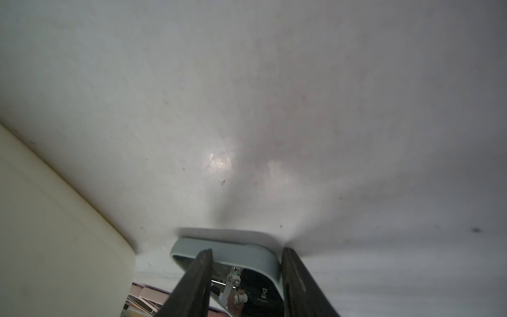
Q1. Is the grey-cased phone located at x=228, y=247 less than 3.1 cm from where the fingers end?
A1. yes

